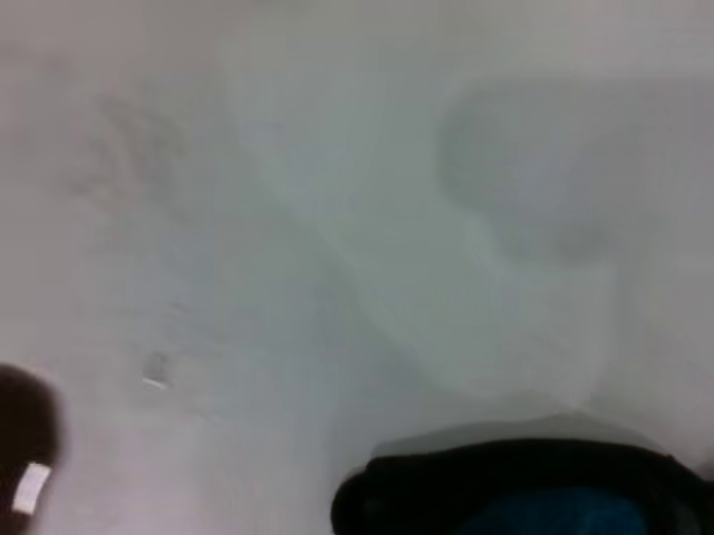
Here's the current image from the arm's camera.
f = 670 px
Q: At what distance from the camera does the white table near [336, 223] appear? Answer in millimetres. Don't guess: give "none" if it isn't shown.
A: I'd say 203 mm.
